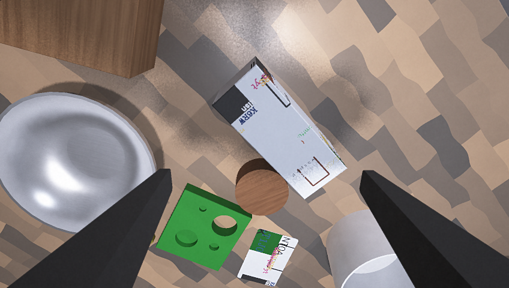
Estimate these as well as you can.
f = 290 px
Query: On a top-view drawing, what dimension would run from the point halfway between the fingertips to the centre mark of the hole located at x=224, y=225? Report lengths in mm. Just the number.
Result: 147
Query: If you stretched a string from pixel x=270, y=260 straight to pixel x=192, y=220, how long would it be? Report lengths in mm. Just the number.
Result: 120
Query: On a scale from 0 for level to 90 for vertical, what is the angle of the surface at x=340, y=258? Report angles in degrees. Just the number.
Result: 87
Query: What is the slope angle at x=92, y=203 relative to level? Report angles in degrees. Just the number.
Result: 40
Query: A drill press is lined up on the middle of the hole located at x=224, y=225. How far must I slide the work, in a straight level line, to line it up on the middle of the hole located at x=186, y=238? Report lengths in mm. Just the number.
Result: 50
